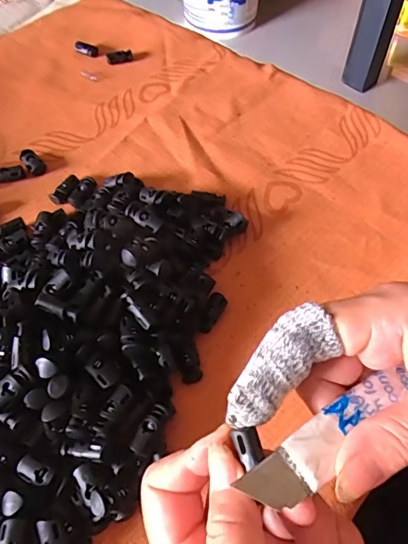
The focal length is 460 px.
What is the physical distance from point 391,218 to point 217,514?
10.71 inches

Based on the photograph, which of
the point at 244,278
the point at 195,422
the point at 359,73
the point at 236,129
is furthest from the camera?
the point at 359,73

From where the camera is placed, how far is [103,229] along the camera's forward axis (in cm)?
31.2

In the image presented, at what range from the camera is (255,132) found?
0.415 meters

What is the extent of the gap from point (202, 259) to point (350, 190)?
0.148 meters

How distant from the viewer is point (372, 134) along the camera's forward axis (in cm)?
40.7

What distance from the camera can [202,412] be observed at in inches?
10.84

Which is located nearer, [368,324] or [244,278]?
[368,324]

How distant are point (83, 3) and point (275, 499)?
57.8 cm

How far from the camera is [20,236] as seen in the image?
12.86 inches

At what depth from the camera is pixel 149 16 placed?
20.42 inches

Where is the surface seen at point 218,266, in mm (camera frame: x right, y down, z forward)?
(10, -4, 331)

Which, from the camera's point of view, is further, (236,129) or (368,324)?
(236,129)

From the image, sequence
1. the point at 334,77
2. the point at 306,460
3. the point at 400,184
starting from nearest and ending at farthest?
the point at 306,460
the point at 400,184
the point at 334,77

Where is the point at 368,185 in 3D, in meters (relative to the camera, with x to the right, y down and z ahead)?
(0.136, -0.072, 0.377)

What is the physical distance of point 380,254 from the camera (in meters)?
0.336

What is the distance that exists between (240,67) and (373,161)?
0.171 m

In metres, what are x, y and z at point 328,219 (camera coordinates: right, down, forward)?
(0.097, -0.041, 0.355)

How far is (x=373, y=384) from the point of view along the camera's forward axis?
0.190 meters

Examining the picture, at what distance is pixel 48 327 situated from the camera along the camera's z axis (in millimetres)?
257

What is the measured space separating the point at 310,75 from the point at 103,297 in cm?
165.6

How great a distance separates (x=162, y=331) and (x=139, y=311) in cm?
1.8

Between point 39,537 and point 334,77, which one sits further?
point 334,77
